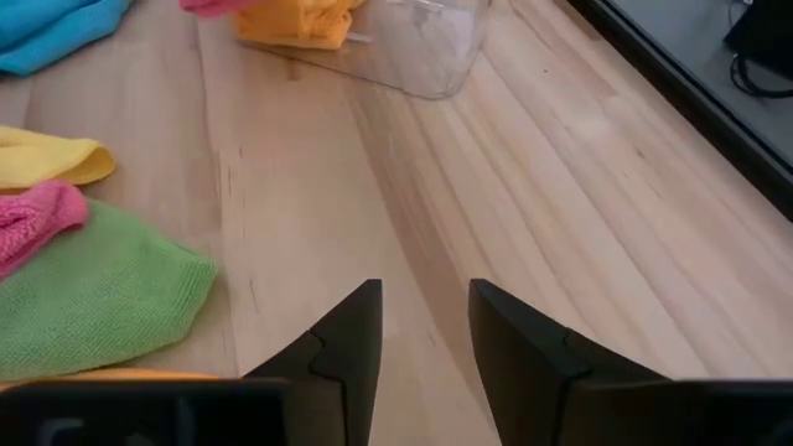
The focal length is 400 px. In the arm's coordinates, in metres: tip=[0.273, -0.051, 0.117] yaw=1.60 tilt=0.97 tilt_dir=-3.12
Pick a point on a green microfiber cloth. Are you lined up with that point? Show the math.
Green microfiber cloth: pixel (103, 297)
Spot straight below the gripper: (410, 396)
Gap right in the image ≈ -0.163 m
Gap up in the image ≈ 0.040 m
Image right, in the arm's axes = (cos(yaw), sin(yaw)) = (cos(1.60), sin(1.60)) = (-0.029, 1.000)
Image up, in the arm's axes = (-sin(yaw), cos(yaw)) = (-1.000, -0.029)
Move = gap right * image right + gap up * image up = -0.163 * (-0.029, 1.000) + 0.040 * (-1.000, -0.029) = (-0.035, -0.164) m
Goal = tip + move = (0.273, -0.051) + (-0.035, -0.164) = (0.238, -0.215) m
Distance to move = sqrt((-0.035)^2 + (-0.164)^2) = 0.168 m
Lined up (within 0.02 m)? 0.168 >= 0.02, so no
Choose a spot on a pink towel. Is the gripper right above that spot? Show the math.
Pink towel: pixel (45, 211)
Spot straight below the gripper: (410, 396)
Gap right in the image ≈ -0.198 m
Gap up in the image ≈ 0.080 m
Image right, in the arm's axes = (cos(yaw), sin(yaw)) = (cos(1.60), sin(1.60)) = (-0.029, 1.000)
Image up, in the arm's axes = (-sin(yaw), cos(yaw)) = (-1.000, -0.029)
Move = gap right * image right + gap up * image up = -0.198 * (-0.029, 1.000) + 0.080 * (-1.000, -0.029) = (-0.074, -0.200) m
Goal = tip + move = (0.273, -0.051) + (-0.074, -0.200) = (0.199, -0.251) m
Distance to move = sqrt((-0.074)^2 + (-0.200)^2) = 0.213 m
Lined up (within 0.02 m)? 0.213 >= 0.02, so no
